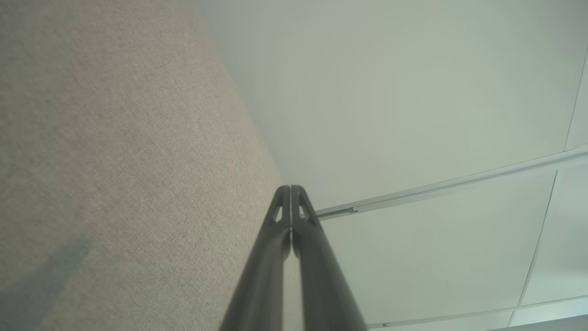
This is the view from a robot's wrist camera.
What distance is pixel x=107, y=171 from the camera at?
5.6 inches
Ranking pixel x=476, y=159 and pixel x=364, y=40 by distance from the camera, which comes out farther?
pixel x=476, y=159
Need the closer of pixel x=390, y=139 and pixel x=392, y=231 to the camera.
pixel x=390, y=139
I want to know how far pixel x=212, y=211 is from the camera.
9.0 inches
